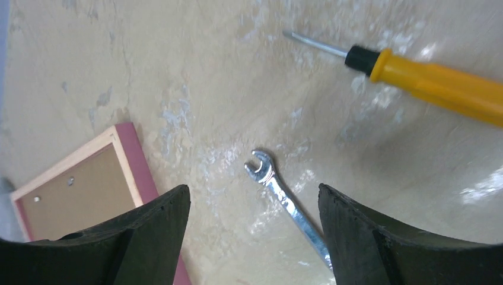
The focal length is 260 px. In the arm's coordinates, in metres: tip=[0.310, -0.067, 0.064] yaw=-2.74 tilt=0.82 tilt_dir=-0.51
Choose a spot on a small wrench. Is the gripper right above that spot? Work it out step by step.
Small wrench: at (264, 175)
Spot straight below the gripper: (289, 171)
Error right in the picture ≈ -0.019 m
Error up in the picture ≈ -0.006 m
Picture right, in the arm's axes = (cos(yaw), sin(yaw)) = (cos(-2.74), sin(-2.74)) = (-0.920, -0.391)
Picture up, in the arm's axes = (-sin(yaw), cos(yaw)) = (0.391, -0.920)
Move = error right * picture right + error up * picture up = -0.019 * (-0.920, -0.391) + (-0.006) * (0.391, -0.920) = (0.015, 0.013) m
Goal = tip + move = (0.310, -0.067) + (0.015, 0.013) = (0.325, -0.054) m
Length of the move = sqrt(0.015^2 + 0.013^2) = 0.01985 m
Lined up (within 0.02 m)? 0.01985 < 0.02, so yes
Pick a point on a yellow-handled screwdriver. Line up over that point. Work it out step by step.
Yellow-handled screwdriver: at (453, 89)
Spot straight below the gripper: (289, 171)
Error right in the picture ≈ 0.090 m
Error up in the picture ≈ 0.058 m
Picture right, in the arm's axes = (cos(yaw), sin(yaw)) = (cos(-2.74), sin(-2.74)) = (-0.920, -0.391)
Picture up, in the arm's axes = (-sin(yaw), cos(yaw)) = (0.391, -0.920)
Move = error right * picture right + error up * picture up = 0.090 * (-0.920, -0.391) + 0.058 * (0.391, -0.920) = (-0.060, -0.089) m
Goal = tip + move = (0.310, -0.067) + (-0.060, -0.089) = (0.250, -0.156) m
Length of the move = sqrt((-0.060)^2 + (-0.089)^2) = 0.107 m
Lined up already (within 0.02 m)? 0.107 >= 0.02, so no
